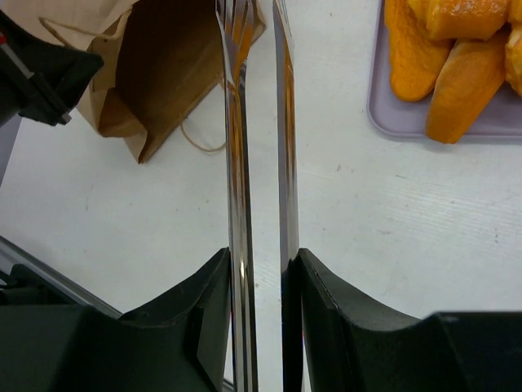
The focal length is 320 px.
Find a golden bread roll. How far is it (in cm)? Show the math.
Pixel: (471, 75)
Edges: (442, 70), (492, 96)
Span in pixels = sqrt((492 - 442)^2 + (96 - 70)^2) = 56 px
Actual span ≈ 4.4 cm
Distance from the camera = focal length * actual span / span in pixels = 320 * 4.4 / 56 = 25.1 cm
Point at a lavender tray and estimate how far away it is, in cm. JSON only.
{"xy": [395, 118], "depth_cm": 32.6}
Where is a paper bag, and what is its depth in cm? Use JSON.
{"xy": [158, 46], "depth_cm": 47.7}
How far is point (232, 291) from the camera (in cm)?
12.7
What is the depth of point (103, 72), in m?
0.354
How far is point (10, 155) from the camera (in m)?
0.630
